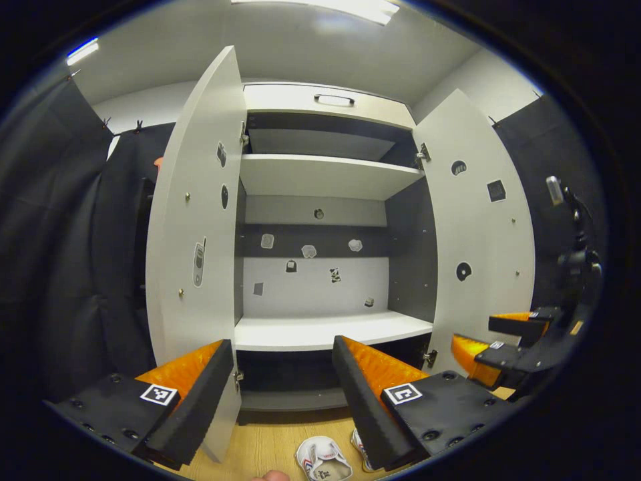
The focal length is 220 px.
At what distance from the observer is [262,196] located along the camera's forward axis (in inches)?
24.83

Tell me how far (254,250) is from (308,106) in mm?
497

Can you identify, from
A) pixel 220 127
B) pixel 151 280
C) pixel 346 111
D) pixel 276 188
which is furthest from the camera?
pixel 276 188

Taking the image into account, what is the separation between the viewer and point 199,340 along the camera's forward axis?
16.5 centimetres

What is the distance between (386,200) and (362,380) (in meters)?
0.69

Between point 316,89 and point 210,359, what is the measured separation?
2.344ft

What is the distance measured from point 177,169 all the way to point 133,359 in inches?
39.79

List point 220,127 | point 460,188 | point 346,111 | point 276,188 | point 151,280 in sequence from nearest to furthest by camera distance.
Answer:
point 151,280
point 220,127
point 460,188
point 346,111
point 276,188

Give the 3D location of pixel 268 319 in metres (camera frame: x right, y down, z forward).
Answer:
(-0.135, 0.247, 0.534)

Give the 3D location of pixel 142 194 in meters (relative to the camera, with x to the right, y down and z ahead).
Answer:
(-0.159, -0.050, 0.140)

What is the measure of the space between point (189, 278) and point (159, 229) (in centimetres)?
6.6

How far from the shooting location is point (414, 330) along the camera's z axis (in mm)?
415

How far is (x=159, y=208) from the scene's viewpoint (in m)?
0.12

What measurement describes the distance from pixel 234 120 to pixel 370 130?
15.35 inches

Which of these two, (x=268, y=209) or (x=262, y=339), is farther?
(x=268, y=209)

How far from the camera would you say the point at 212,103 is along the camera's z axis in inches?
7.33

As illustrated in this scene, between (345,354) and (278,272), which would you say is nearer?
(345,354)

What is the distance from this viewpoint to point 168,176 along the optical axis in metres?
0.12

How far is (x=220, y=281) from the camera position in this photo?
26.2 centimetres

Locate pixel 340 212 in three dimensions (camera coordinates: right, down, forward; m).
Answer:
(0.065, -0.103, 0.681)

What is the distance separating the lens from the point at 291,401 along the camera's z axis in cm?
35.6

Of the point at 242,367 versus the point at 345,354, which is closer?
the point at 345,354

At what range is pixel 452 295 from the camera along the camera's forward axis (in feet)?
1.26
